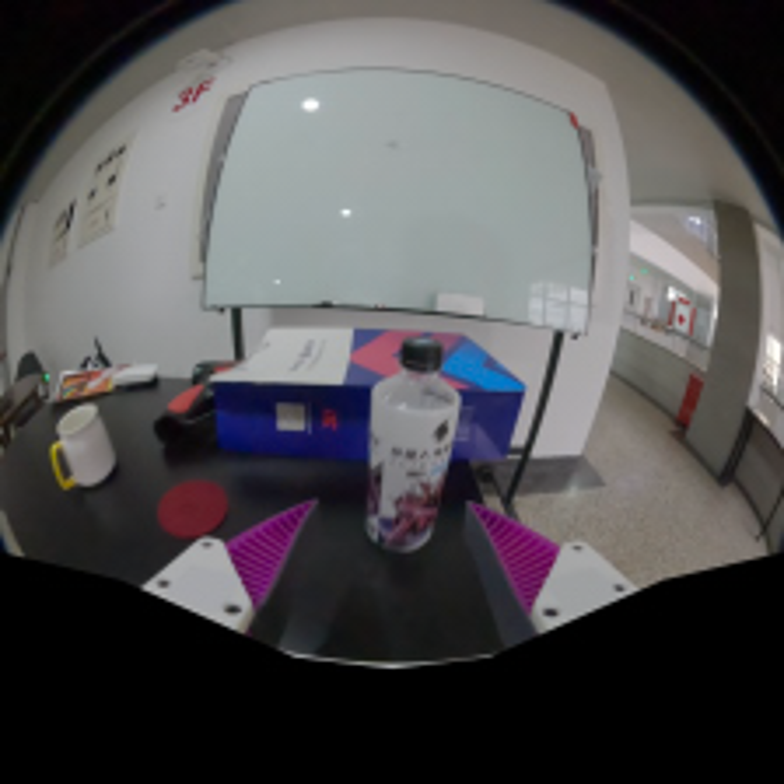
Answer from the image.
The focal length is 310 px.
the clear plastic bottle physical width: 0.06m
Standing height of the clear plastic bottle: 0.19m
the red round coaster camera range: 0.26m
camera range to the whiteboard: 0.72m
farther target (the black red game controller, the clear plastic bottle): The black red game controller
